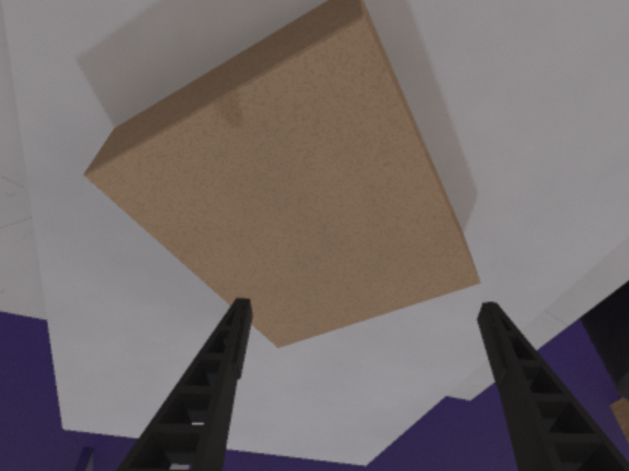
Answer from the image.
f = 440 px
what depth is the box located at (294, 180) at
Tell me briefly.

Maybe 17.3 cm.

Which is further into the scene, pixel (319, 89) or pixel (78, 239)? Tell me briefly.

Probably pixel (78, 239).

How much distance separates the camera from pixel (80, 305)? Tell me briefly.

Close to 28.7 cm.

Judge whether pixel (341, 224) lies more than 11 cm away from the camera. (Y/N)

Y

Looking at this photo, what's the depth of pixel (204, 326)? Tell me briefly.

30.3 cm from the camera.

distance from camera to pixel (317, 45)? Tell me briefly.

Estimated at 13.8 cm.

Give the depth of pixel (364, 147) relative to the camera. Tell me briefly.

16.2 cm or so.

